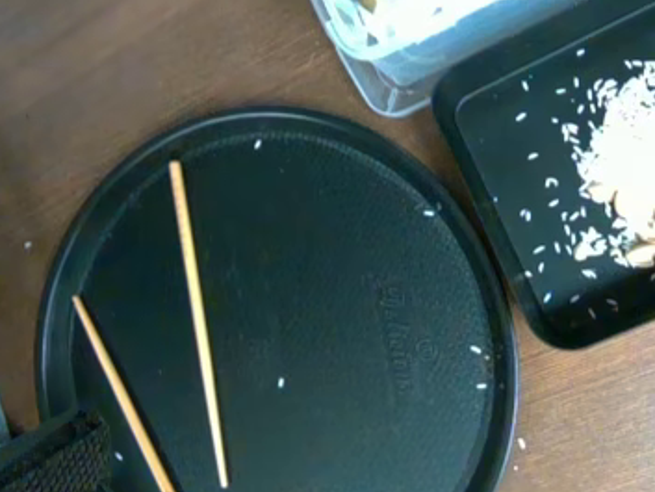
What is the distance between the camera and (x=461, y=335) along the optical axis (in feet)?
1.295

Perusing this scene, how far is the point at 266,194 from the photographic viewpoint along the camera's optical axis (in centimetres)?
44.6

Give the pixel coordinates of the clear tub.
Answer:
(357, 65)

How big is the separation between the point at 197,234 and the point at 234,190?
0.147ft

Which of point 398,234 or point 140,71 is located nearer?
point 398,234

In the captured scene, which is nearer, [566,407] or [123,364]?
[566,407]

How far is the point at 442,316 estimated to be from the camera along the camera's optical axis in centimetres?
39.9

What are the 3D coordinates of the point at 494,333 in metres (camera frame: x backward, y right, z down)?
(-0.380, 0.108, 0.056)

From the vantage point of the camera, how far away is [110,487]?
48.7cm

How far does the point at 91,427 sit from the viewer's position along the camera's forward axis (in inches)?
3.82

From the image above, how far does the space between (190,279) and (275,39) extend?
19.0 centimetres

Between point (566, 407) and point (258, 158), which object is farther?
point (258, 158)

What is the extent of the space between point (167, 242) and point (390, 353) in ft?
0.627

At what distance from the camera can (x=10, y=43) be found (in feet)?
1.762

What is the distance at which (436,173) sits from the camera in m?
0.405

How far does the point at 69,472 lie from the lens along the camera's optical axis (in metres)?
0.090

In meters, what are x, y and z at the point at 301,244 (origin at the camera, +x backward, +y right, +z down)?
(-0.435, -0.017, -0.002)

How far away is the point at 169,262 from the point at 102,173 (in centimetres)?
9.6
